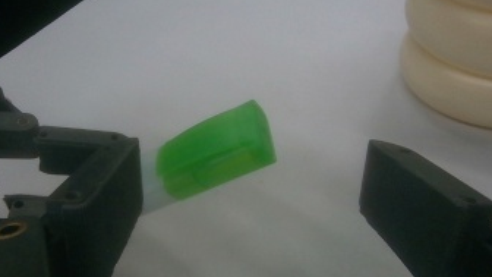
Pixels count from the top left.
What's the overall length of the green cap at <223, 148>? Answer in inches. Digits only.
1.6
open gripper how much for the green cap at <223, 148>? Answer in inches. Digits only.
0.9
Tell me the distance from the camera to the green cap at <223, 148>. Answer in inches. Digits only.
4.2
